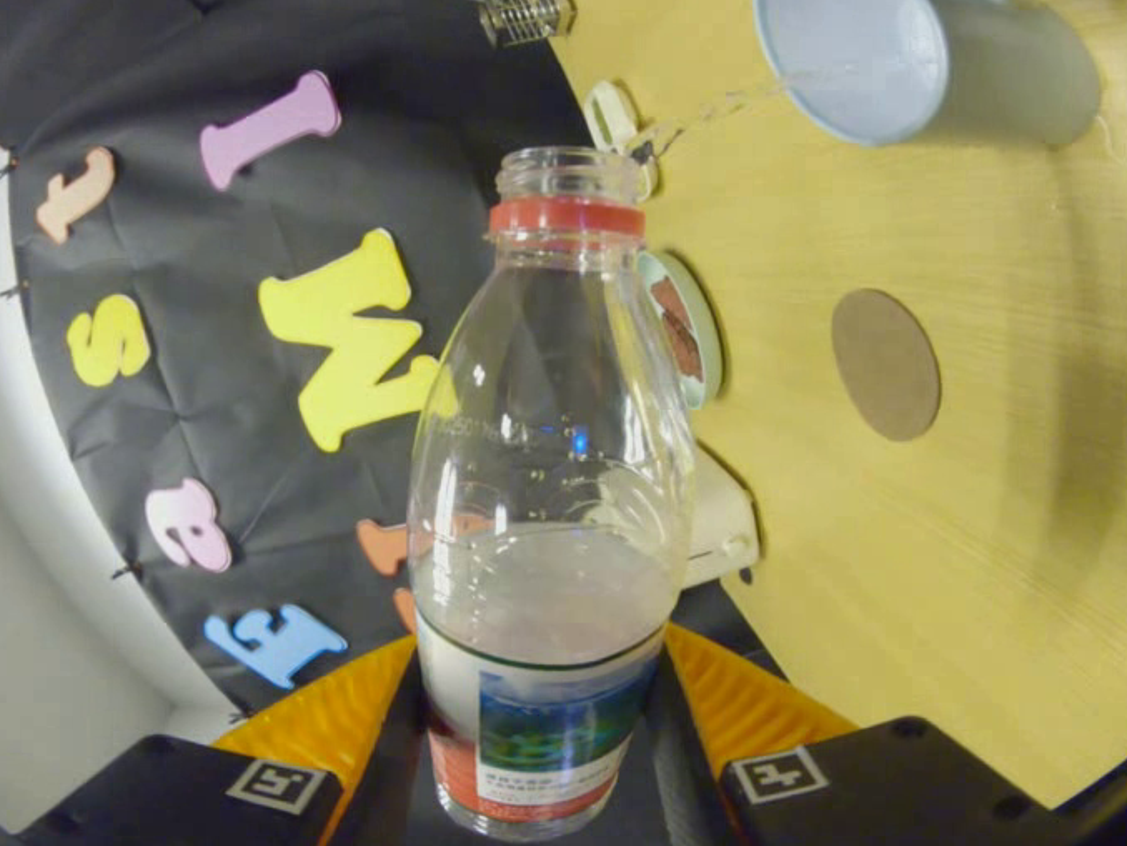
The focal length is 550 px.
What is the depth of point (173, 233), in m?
0.762
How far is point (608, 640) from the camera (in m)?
0.093
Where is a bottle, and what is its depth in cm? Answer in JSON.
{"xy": [553, 457], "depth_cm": 8.8}
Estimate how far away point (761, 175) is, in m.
0.329
